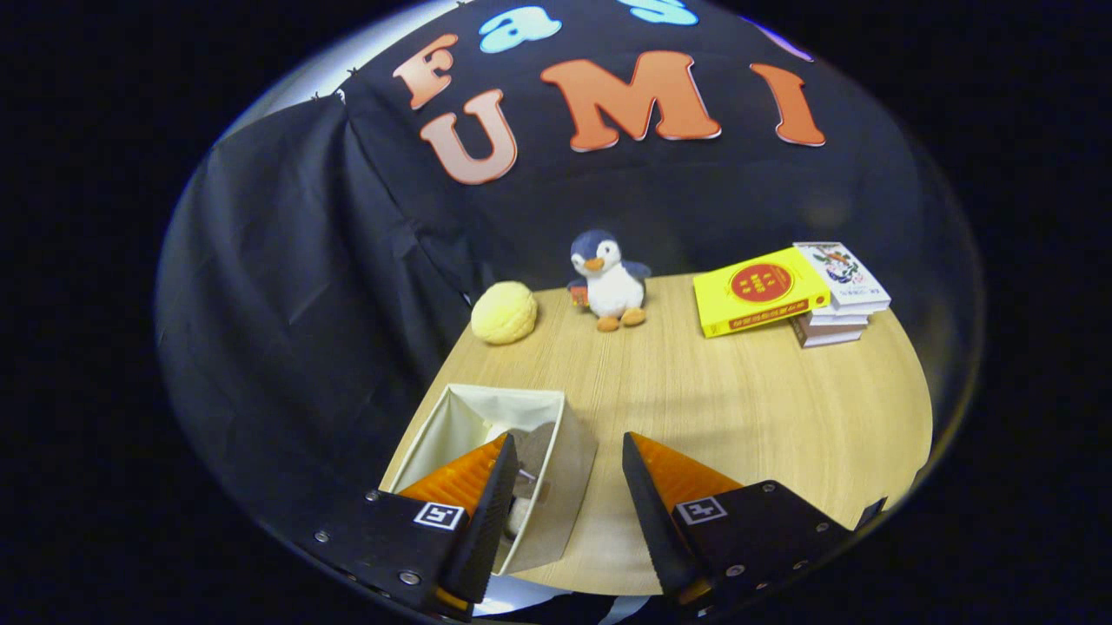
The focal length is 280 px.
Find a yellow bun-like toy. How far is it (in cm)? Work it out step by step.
Location: (504, 313)
Edges: (472, 312), (536, 312)
Apparent size = 536 − 472 = 64 px
Real size ≈ 14.7 cm
Distance = focal length × real size / apparent size = 280 × 14.7 / 64 = 64.3 cm
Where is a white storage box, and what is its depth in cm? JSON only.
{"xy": [476, 411], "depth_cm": 41.3}
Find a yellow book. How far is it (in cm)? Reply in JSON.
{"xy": [758, 292], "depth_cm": 44.5}
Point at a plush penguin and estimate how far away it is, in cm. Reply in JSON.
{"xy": [615, 276], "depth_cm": 55.6}
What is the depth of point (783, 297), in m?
0.397
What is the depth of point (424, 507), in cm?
6.6
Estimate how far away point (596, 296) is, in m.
0.588
